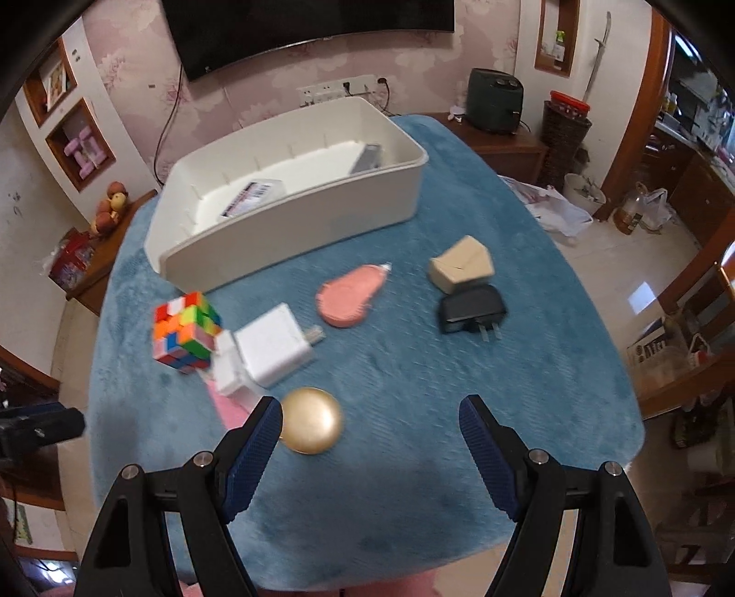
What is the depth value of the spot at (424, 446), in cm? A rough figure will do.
About 20 cm.
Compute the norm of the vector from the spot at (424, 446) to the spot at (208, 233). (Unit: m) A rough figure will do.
About 0.26 m.
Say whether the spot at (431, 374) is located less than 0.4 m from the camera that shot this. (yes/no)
Yes.
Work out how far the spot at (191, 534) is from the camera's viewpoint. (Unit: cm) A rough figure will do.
About 4 cm.
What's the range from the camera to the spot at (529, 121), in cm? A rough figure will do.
About 105 cm.
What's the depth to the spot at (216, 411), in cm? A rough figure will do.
About 23 cm.
